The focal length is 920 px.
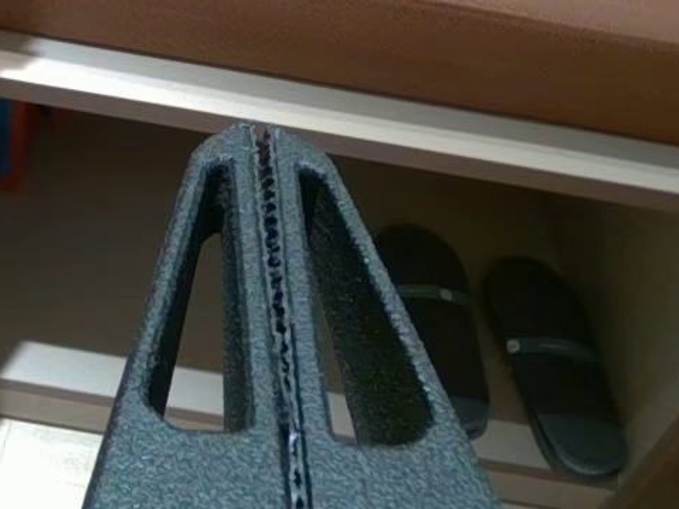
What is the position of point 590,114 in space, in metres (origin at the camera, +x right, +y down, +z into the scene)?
(0.179, -0.105, 0.722)

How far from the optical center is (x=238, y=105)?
661 millimetres

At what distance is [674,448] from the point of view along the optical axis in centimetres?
93.1

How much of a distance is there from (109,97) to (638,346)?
1.945ft

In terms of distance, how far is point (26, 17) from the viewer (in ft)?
2.120

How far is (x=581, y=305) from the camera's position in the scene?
1.083 m

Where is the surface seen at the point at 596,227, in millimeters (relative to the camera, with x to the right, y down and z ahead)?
(272, -32, 1082)

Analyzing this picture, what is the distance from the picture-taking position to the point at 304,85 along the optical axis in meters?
0.693

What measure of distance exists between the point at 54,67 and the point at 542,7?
1.147ft

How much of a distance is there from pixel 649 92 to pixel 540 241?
0.492 metres

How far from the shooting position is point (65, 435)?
903mm

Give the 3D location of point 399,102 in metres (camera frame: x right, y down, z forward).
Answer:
(0.040, -0.115, 0.707)

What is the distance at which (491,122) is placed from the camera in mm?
715

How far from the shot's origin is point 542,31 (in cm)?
67.4

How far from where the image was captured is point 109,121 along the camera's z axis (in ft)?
3.783
